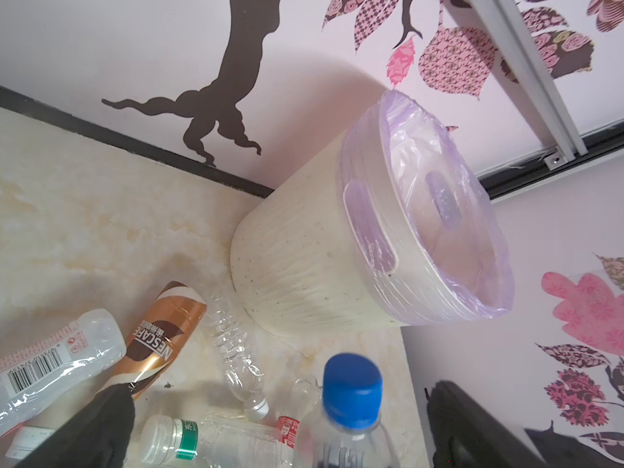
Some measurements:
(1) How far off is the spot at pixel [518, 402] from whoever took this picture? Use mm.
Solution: 681 millimeters
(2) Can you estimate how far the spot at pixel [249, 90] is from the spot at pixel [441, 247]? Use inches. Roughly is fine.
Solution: 14 inches
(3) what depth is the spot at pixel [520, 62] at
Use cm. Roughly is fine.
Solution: 42 centimeters
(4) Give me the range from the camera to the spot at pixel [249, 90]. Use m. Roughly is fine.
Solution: 0.44 meters
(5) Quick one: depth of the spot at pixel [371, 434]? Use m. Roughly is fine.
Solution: 0.17 meters
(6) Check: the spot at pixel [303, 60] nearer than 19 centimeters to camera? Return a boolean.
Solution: false
